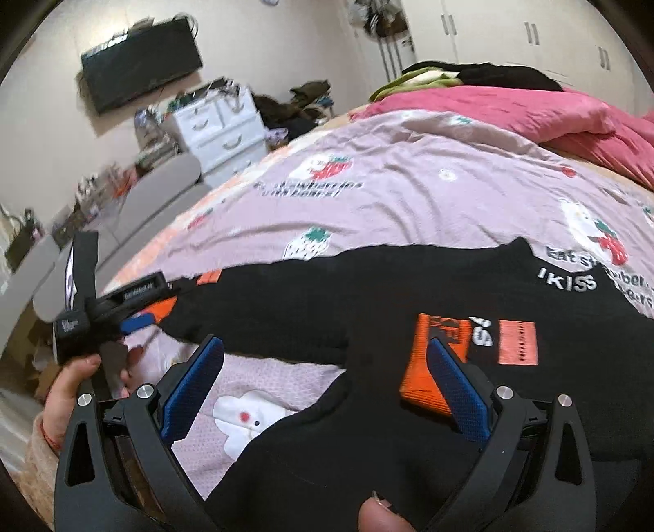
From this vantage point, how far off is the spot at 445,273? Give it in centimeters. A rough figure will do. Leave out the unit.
25
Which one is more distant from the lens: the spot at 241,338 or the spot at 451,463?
spot at 241,338
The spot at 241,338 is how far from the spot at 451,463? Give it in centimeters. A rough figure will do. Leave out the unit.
23
